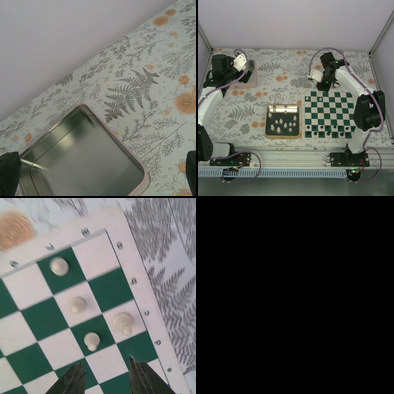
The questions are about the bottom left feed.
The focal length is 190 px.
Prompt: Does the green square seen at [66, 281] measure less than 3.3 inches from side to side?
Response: yes

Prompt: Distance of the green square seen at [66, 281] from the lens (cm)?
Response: 18.8 centimeters

